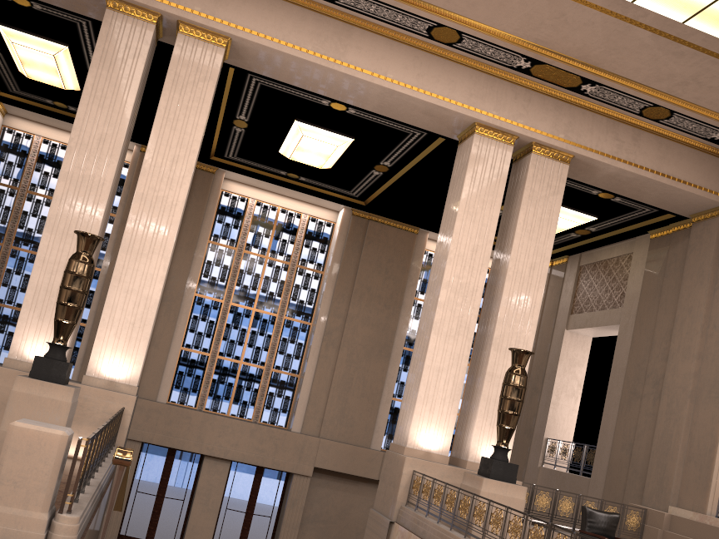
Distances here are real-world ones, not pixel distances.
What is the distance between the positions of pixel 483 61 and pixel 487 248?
293 centimetres

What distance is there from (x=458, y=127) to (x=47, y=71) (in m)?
7.73

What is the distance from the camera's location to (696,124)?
1226 centimetres

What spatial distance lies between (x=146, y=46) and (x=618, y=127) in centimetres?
761

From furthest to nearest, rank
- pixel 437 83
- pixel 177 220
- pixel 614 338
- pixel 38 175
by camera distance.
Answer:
1. pixel 614 338
2. pixel 38 175
3. pixel 437 83
4. pixel 177 220

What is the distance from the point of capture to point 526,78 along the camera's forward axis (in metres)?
12.1

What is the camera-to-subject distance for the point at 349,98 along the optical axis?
12198mm

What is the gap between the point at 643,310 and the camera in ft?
47.7

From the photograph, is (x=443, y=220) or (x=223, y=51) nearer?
(x=223, y=51)

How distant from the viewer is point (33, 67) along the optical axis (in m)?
13.9

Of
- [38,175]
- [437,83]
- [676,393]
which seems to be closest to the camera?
[437,83]

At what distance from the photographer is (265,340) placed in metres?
18.0

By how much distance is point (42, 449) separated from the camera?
4.86 meters

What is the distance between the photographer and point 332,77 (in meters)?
11.6

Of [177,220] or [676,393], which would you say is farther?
[676,393]

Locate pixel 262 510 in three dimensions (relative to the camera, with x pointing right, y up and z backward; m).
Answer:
(-2.30, -5.69, -16.92)

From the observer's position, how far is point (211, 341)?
17.7 meters

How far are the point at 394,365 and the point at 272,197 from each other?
17.0ft

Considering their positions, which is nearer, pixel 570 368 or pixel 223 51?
pixel 223 51

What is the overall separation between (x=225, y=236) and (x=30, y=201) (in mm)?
4499

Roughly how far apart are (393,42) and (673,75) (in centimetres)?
420

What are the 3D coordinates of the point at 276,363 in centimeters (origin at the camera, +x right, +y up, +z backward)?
(-205, -233, -1797)

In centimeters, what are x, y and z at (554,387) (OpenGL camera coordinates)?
(456, -275, -1700)
